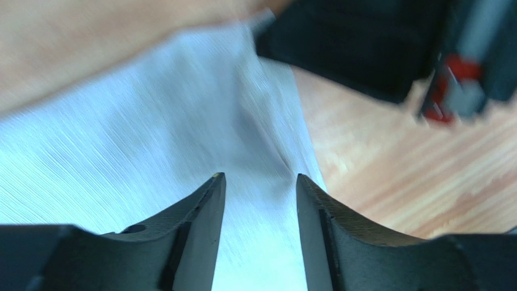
> gap between jaw tips and the cloth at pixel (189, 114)? (in centimetres) Digits only.
5.6
